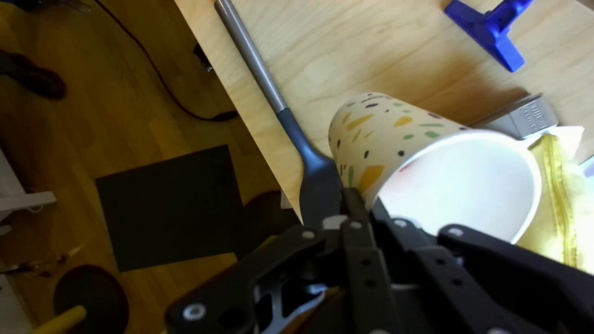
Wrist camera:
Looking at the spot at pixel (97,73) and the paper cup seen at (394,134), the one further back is the spot at pixel (97,73).
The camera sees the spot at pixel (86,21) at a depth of 130.5 centimeters.
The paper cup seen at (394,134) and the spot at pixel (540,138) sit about 24.2 centimeters from each other.
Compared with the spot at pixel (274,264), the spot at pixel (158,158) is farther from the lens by 119.6 centimeters.
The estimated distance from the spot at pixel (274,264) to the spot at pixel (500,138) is 11.7 centimeters.
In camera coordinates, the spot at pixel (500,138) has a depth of 15.2 centimeters.
